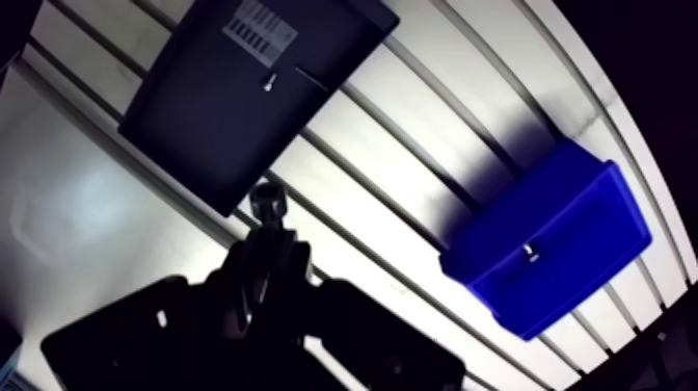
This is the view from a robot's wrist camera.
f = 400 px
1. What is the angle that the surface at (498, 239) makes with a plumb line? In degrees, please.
3°
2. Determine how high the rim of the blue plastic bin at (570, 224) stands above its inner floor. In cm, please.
7.0 centimetres
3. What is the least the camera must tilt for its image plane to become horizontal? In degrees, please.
25°
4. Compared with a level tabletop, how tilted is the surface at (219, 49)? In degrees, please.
2°
